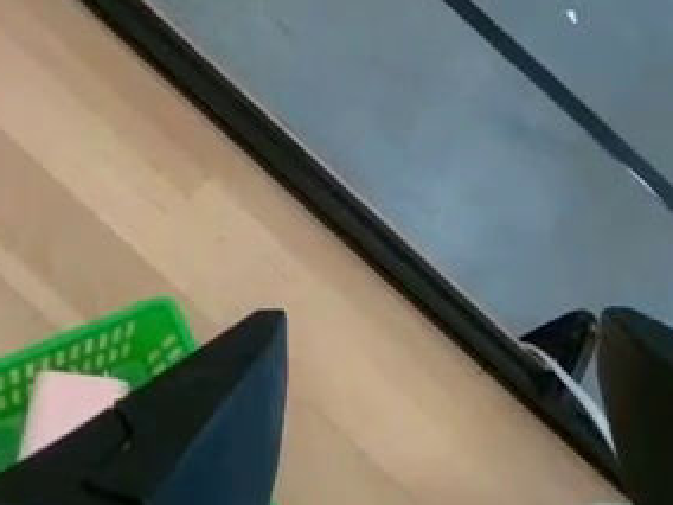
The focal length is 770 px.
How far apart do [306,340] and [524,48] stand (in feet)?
5.44

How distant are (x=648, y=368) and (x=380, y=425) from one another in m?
0.39

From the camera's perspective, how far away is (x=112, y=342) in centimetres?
38.4

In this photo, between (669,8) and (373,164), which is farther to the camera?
(669,8)

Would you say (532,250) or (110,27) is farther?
(532,250)

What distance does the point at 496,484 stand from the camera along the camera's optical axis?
0.48 meters

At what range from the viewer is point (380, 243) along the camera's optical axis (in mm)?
503

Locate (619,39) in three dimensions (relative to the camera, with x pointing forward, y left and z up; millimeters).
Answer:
(2105, -801, 603)

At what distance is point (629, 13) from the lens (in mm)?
2167

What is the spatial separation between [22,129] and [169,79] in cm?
9.7

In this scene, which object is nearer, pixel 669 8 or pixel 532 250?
pixel 532 250

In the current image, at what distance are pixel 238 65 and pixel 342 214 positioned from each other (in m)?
1.17

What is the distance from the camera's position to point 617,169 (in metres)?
1.91

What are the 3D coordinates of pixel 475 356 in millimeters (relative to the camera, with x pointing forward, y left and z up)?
(511, -92, -68)

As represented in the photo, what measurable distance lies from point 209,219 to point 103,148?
76 millimetres

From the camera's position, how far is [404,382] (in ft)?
1.59

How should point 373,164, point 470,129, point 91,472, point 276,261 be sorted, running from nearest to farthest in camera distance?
point 91,472 < point 276,261 < point 373,164 < point 470,129

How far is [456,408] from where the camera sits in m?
0.49

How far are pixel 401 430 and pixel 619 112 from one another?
5.718ft

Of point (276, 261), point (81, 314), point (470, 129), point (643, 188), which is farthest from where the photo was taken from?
point (643, 188)

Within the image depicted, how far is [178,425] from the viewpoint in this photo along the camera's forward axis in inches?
2.84

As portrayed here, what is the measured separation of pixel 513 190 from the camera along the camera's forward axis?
1.75 metres

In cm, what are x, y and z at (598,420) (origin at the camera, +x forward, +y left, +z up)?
(49.0, -16.8, -10.7)
